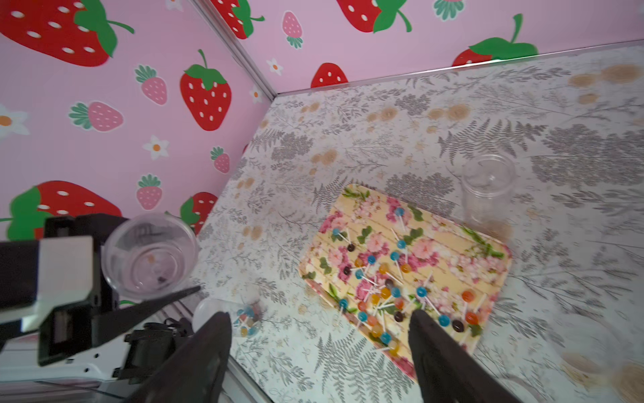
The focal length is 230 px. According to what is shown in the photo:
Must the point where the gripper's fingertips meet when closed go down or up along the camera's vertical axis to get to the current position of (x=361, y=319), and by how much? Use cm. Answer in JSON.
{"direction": "down", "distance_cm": 13.3}

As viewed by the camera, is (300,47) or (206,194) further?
(206,194)

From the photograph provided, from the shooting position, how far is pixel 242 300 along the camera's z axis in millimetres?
519

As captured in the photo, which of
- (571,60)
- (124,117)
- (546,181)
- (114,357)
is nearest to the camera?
(546,181)

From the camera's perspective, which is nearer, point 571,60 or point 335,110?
point 571,60

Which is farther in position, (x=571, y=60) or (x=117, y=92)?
(x=117, y=92)

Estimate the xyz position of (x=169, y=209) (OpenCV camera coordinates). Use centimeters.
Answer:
(-46.9, 3.5, 71.2)

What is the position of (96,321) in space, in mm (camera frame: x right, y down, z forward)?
(-152, 79, 153)

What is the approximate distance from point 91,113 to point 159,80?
0.184m

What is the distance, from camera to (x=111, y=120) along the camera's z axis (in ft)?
1.885

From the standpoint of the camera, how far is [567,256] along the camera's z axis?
29.0cm

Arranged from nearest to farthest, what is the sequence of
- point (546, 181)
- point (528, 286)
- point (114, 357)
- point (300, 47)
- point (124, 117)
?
point (528, 286) → point (546, 181) → point (114, 357) → point (124, 117) → point (300, 47)

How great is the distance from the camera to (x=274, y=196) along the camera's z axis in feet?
2.055

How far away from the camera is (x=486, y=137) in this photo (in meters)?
0.411

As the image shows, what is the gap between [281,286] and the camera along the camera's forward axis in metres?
0.483

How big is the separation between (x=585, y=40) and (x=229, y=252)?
0.852m

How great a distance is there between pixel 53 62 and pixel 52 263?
0.606m

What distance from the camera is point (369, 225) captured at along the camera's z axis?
440mm

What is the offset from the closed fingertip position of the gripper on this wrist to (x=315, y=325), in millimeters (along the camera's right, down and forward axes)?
(-5, 166, 315)

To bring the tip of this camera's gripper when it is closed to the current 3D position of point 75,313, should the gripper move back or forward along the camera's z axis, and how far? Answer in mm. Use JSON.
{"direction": "forward", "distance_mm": 61}

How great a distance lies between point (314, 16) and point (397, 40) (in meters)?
0.223

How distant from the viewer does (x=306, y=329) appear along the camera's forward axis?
1.363 feet

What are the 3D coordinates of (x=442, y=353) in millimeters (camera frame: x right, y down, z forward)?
(39, 46, 71)

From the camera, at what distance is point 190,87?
705 millimetres

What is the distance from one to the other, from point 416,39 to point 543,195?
40.8 centimetres

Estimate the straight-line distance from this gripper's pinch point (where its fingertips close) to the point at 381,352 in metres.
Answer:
0.315

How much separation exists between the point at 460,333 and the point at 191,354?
0.350m
